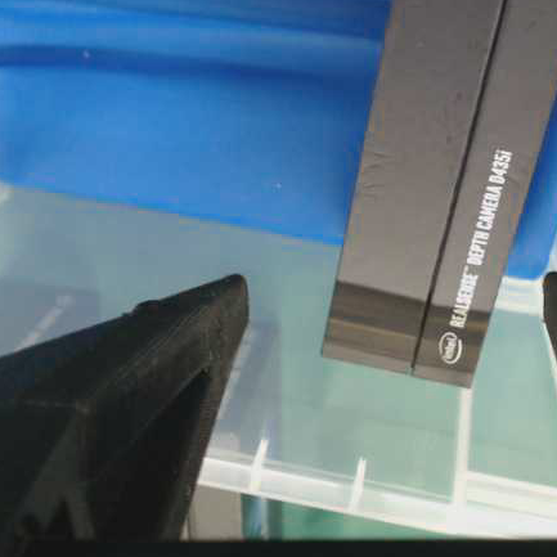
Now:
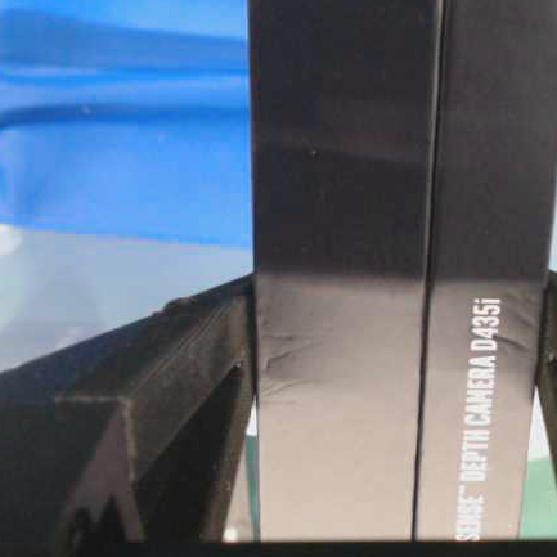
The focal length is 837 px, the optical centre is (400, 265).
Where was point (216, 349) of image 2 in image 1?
on the gripper
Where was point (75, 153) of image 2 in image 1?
[73, 106]
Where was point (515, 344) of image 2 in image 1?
moved
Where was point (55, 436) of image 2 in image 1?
on the gripper
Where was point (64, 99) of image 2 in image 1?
[64, 42]
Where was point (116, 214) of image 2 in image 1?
[117, 179]
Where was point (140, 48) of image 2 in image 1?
out of view
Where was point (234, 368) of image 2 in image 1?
on the gripper
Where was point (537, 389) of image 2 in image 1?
moved
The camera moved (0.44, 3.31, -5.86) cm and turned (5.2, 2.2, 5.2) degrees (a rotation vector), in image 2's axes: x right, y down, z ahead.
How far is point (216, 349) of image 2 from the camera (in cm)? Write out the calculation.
In image 1: it moves with the camera, so can't triangulate
Estimated depth ≈ 13.1 cm
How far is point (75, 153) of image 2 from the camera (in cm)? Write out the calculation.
In image 1: (73, 106)
Lens distortion: small
Without the rotation = (73, 106) rotated by (-5.2, -2.2, -5.2) degrees = (30, 213)
Shift in y = 213 − 153 = 60 px
Pixels from centre = 213 − 265 = -52 px
Depth = (focal length × move down − pixels from centre × move ahead) / shift = (837 × 3.31 − (-52) × (-5.86)) / 60 = (2770.47 − 304.72) / 60 = 2465.75 / 60 = 41.1 cm
